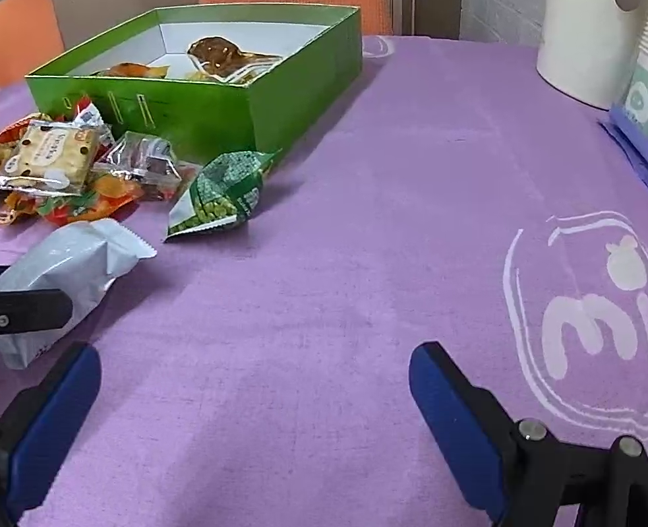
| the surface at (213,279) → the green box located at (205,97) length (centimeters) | 11.3 |
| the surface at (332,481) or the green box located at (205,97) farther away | green box located at (205,97) |
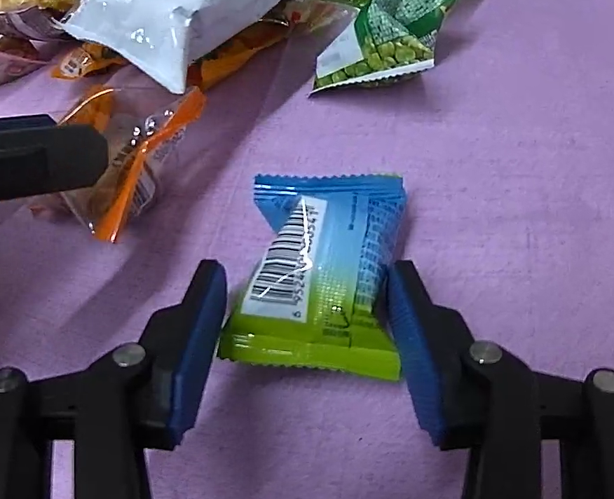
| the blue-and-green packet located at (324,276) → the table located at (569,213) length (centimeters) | 9.1 |
